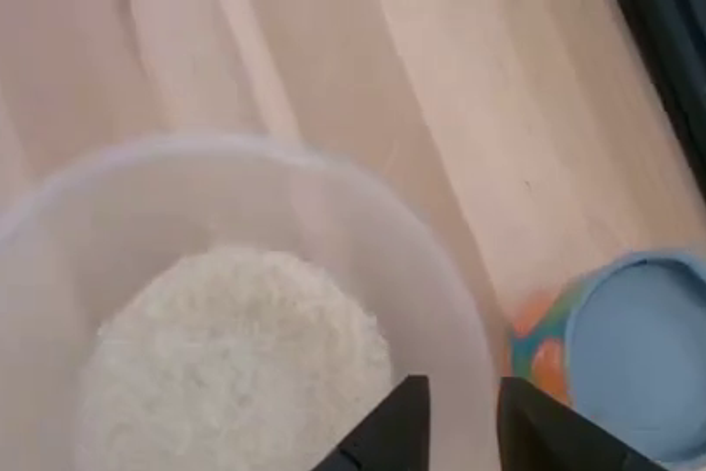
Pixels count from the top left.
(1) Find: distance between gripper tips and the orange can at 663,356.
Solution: Approx. 3.5 in.
